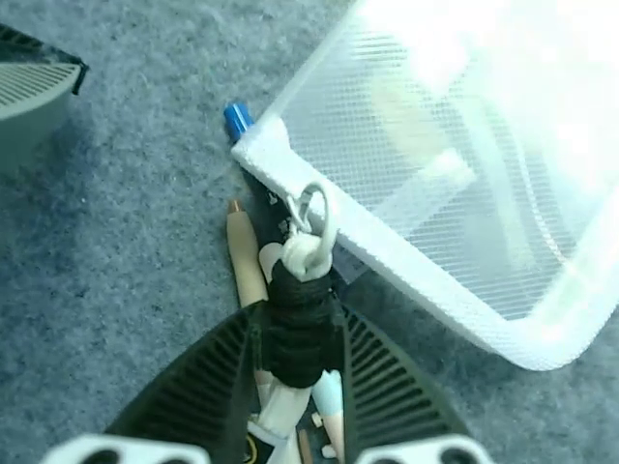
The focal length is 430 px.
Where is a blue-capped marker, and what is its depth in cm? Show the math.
Location: (239, 121)
Edge pixels: (226, 125), (250, 115)
Size in pixels = √((250 - 226)² + (125 - 115)²) = 26 px
True size ≈ 1.0 cm
Depth = focal length × true size / size in pixels = 430 × 1.0 / 26 = 16.5 cm
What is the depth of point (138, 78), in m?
0.176
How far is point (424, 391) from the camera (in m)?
0.090
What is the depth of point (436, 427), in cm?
8.1
